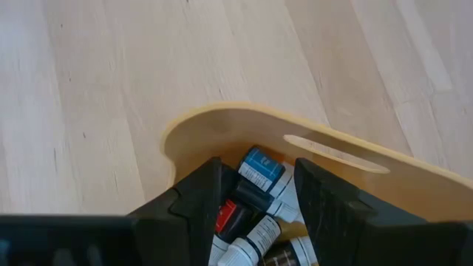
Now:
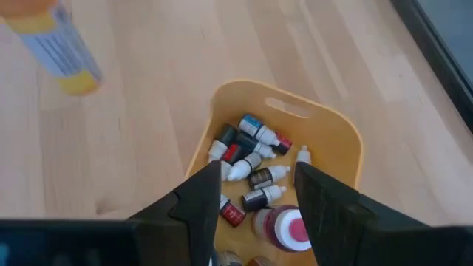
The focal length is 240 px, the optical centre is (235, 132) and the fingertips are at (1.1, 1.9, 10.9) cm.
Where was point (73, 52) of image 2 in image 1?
out of view
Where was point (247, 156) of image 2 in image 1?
[254, 228]
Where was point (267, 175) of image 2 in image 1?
[291, 262]
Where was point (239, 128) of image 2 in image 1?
[241, 174]
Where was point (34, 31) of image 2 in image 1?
out of view
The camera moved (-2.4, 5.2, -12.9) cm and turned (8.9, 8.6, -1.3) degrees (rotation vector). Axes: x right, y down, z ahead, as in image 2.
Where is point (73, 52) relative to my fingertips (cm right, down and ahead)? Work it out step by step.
Same point in image 1: out of view, so can't triangulate
Depth by eye ≈ 18.3 cm
Right of the camera ≈ -12.5 cm
Down from the camera ≈ -6.2 cm
From the fingertips = (right, down, depth) - fingertips = (-12.5, -6.2, 18.3) - (1.1, 1.9, 10.9) = (-13.6, -8.1, 7.4) cm
Between the fingers? no
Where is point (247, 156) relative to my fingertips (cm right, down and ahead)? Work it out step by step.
Same point in image 1: (254, 228)
Lens distortion: small
Without the rotation = (254, 228) rotated by (-8.9, -8.6, 1.3) degrees = (215, 275)
Parallax in y = 275 - 156 = 119 px
Pixels from centre = 275 - 132 = 143 px
Depth = (focal length · move down - pixels from centre · move ahead) / parallax = (240 · 5.2 - 143 · (-12.9)) / 119 = (1248 - (-1844.7)) / 119 = 3092.7 / 119 = 26.0 cm
Right of the camera = (x - centre x) · depth / focal length = (247 - 235) · 26.0 / 240 = 1.3 cm
Down from the camera = (y - centre y) · depth / focal length = (156 - 132) · 26.0 / 240 = 2.6 cm
From the fingertips = (right, down, depth) - fingertips = (1.3, 2.6, 26.0) - (1.1, 1.9, 10.9) = (0.2, 0.7, 15.1) cm
Between the fingers? no
